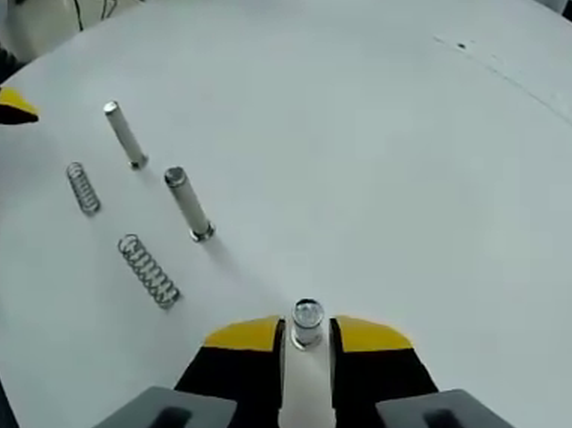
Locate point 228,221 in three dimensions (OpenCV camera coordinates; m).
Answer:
(-0.037, 0.005, 0.204)

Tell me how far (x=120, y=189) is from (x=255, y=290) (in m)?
0.133

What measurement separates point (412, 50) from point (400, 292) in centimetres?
29.1

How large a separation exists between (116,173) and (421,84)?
0.295 metres

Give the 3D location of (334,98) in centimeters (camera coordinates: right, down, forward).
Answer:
(4.3, -10.3, 26.8)

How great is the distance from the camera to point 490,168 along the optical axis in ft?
0.715

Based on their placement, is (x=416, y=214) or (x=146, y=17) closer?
(x=416, y=214)

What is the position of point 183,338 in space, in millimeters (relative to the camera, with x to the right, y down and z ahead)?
(-57, 71, 163)

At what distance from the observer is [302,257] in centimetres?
18.8

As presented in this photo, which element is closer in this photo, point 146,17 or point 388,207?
point 388,207

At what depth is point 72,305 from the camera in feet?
0.564

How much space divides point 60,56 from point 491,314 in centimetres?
62.2

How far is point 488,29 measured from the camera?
1.224 ft

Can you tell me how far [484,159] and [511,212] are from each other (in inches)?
2.08

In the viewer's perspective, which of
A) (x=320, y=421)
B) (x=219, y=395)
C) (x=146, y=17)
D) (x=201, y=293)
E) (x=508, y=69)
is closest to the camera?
(x=219, y=395)

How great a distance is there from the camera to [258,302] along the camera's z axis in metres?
0.174

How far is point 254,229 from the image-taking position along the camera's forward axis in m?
0.200

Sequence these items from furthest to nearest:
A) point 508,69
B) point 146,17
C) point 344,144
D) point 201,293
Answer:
point 146,17
point 508,69
point 344,144
point 201,293

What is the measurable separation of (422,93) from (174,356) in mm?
297

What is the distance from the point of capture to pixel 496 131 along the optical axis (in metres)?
0.241

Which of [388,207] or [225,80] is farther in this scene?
[225,80]

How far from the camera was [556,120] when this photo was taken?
0.251 meters

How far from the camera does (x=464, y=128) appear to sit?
24.4 cm
